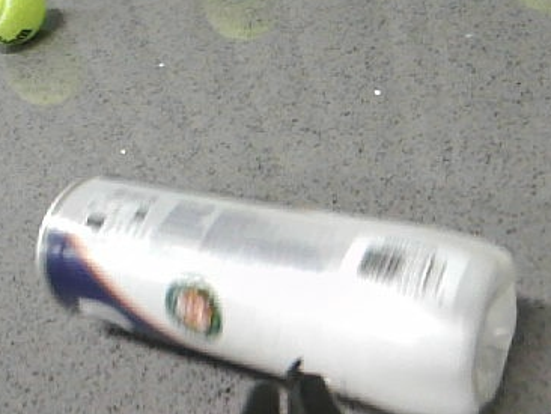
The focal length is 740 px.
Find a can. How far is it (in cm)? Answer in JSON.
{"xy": [392, 309], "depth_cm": 26.5}
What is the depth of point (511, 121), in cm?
41.4
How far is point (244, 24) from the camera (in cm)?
56.9
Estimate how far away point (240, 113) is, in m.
0.492
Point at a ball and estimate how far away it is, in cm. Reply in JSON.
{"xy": [3, 3], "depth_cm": 61.4}
